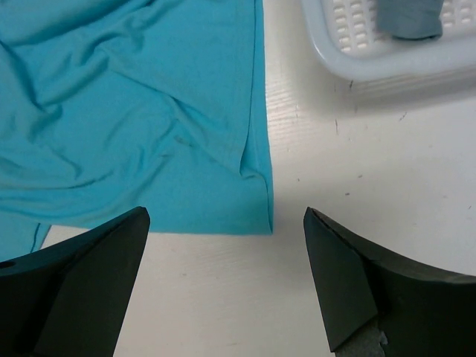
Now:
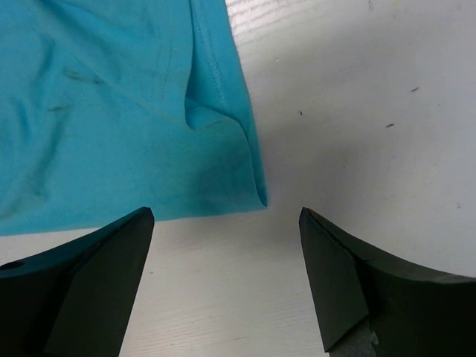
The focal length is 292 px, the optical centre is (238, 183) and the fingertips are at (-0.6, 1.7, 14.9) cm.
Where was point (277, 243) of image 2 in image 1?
[275, 263]
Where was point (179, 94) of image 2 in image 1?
[238, 157]
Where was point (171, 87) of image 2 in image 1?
[234, 153]
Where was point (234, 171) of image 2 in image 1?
[256, 208]
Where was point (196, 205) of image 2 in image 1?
[228, 226]
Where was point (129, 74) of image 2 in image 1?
[212, 144]
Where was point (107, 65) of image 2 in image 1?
[202, 137]
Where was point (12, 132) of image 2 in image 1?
[131, 164]
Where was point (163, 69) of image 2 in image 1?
[230, 144]
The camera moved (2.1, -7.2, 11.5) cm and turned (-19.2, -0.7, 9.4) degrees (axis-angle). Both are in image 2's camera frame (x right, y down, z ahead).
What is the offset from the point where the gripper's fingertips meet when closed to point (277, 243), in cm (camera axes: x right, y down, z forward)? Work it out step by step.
In image 1: (275, 263)
Lens distortion: small
Without the rotation = (275, 263) rotated by (19.2, 0.7, -9.4) degrees = (282, 157)
Parallax in y = 157 − 243 = -86 px
Pixels from centre = 157 − 183 = -26 px
Depth = (focal length × move down − pixels from centre × move ahead) / parallax = (292 × (-7.2) − (-26) × 11.5) / (-86) = (-2102.4 − (-299)) / (-86) = -1803.4 / (-86) = 21.0 cm
Right of the camera = (x − centre x) × depth / focal length = (277 − 238) × 21.0 / 292 = 2.8 cm
Down from the camera = (y − centre y) × depth / focal length = (243 − 183) × 21.0 / 292 = 4.3 cm
From the fingertips = (right, down, depth) − fingertips = (2.8, 4.3, 21.0) − (-0.6, 1.7, 14.9) = (3.4, 2.6, 6.1) cm
Between the fingers? no
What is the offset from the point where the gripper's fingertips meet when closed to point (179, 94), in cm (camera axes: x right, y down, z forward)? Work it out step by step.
In image 1: (238, 157)
Lens distortion: small
Without the rotation = (238, 157) rotated by (19.2, 0.7, -9.4) degrees = (229, 52)
Parallax in x = 229 − 179 = 50 px
Pixels from centre = 229 − 238 = -9 px
Depth = (focal length × move right − pixels from centre × move ahead) / parallax = (292 × 2.1 − (-9) × 11.5) / 50 = (613.2 − (-103.5)) / 50 = 716.7 / 50 = 14.3 cm
Right of the camera = (x − centre x) × depth / focal length = (179 − 238) × 14.3 / 292 = -2.9 cm
Down from the camera = (y − centre y) × depth / focal length = (94 − 183) × 14.3 / 292 = -4.4 cm
From the fingertips = (right, down, depth) − fingertips = (-2.9, -4.4, 14.3) − (-0.6, 1.7, 14.9) = (-2.3, -6.1, -0.6) cm
Between the fingers? no
